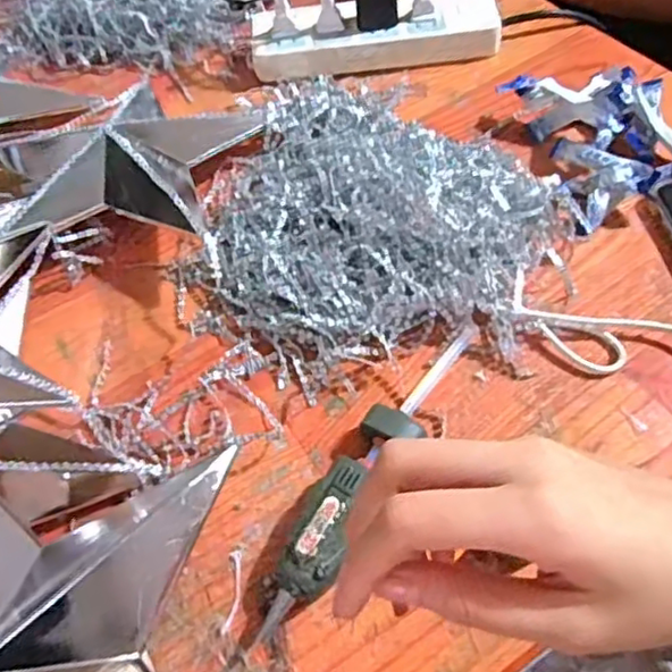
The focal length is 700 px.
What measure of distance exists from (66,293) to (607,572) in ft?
1.399

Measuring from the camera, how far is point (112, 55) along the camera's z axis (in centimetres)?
67.6

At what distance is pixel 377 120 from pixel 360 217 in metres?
0.127

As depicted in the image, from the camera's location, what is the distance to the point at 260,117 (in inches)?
22.32

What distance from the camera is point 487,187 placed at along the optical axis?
472 mm

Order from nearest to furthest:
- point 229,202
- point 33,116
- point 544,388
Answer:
point 544,388
point 229,202
point 33,116

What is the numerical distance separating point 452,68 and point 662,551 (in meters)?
0.510

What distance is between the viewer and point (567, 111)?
54.0cm

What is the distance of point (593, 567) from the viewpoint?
0.207 meters

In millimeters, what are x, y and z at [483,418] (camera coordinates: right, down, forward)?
(88, 47, 428)

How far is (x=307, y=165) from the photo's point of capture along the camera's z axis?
0.508 m

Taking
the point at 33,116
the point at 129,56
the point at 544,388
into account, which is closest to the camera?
the point at 544,388

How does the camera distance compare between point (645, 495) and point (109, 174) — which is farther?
point (109, 174)

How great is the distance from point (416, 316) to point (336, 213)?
0.296ft

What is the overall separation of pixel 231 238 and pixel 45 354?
15.2 cm

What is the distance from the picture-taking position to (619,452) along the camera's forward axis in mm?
411

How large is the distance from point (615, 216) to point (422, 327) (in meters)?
0.172

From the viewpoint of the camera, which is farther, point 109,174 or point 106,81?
point 106,81

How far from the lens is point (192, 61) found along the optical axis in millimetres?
671

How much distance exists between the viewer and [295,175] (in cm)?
50.7

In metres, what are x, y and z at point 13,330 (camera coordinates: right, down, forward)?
(-0.211, -0.005, 0.456)

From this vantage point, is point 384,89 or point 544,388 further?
point 384,89

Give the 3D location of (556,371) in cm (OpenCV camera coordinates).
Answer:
(13.6, 2.0, 44.2)
